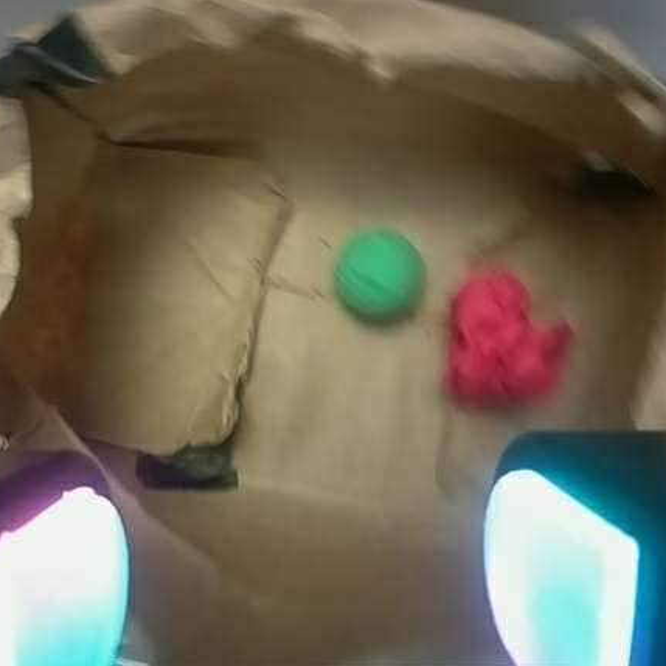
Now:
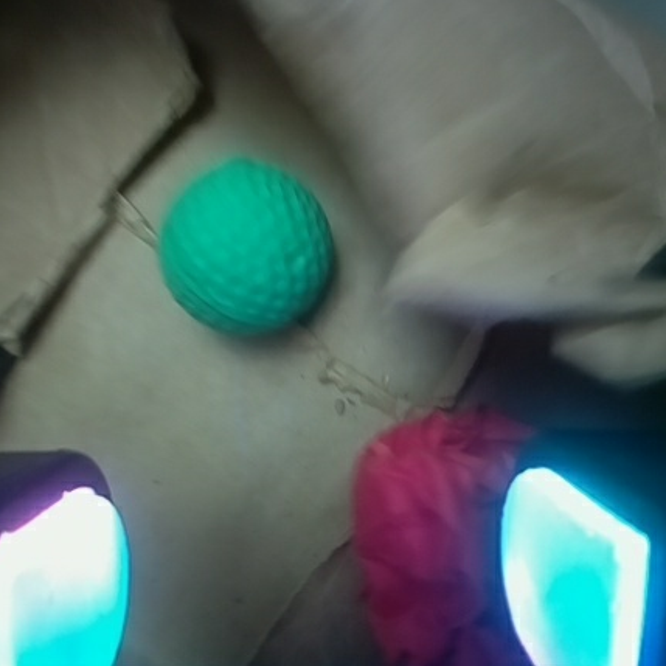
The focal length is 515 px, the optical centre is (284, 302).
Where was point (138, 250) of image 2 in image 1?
[287, 298]
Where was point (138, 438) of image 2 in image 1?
[331, 394]
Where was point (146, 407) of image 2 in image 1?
[328, 376]
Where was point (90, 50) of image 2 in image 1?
[207, 199]
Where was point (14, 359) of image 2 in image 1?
[244, 384]
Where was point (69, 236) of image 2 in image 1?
[245, 305]
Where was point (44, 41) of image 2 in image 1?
[171, 202]
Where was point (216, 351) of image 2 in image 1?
[353, 331]
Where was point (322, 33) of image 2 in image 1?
[339, 149]
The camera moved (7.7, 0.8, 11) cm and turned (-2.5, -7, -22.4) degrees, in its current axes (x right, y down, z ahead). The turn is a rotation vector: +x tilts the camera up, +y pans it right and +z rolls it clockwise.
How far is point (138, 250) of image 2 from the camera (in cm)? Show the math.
Match in image 1: (287, 298)
Lens distortion: small
With the camera's turn undone = (287, 298) rotated by (2.5, 7, 22.4) degrees = (354, 290)
Shift in x = 354 − 138 = 216 px
Pixels from centre = 354 − 284 = 70 px
Depth = (focal length × move right − pixels from centre × move ahead) / shift = (515 × 7.7 − 70 × 11) / 216 = (3965.5 − 770) / 216 = 3195.5 / 216 = 14.8 cm
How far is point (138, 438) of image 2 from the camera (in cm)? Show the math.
Match in image 1: (331, 394)
Lens distortion: small
With the camera's turn undone = (331, 394) rotated by (2.5, 7, 22.4) degrees = (358, 396)
Shift in x = 358 − 138 = 220 px
Pixels from centre = 358 − 284 = 74 px
Depth = (focal length × move right − pixels from centre × move ahead) / shift = (515 × 7.7 − 74 × 11) / 220 = (3965.5 − 814) / 220 = 3151.5 / 220 = 14.3 cm
